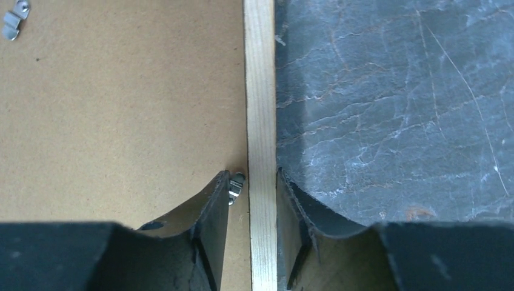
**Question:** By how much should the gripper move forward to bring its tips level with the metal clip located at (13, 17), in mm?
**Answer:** 62 mm.

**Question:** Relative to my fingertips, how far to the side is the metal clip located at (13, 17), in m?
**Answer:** 0.129 m to the left.

